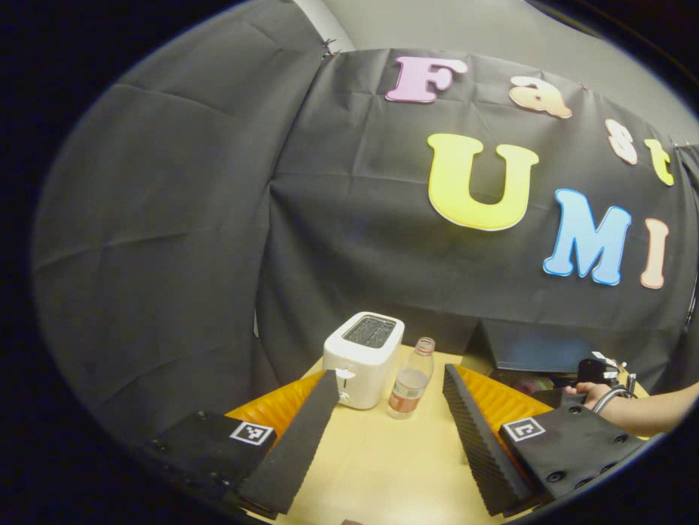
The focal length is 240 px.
Seen from the camera, which is farther off, the spot at pixel (283,173) or the spot at pixel (550,217)? The spot at pixel (283,173)
what is distance of the spot at pixel (400,280) to the camera 29.2 in
What's the 3D distance the spot at pixel (415,291) to the spot at pixel (183,211)? 28.7 in
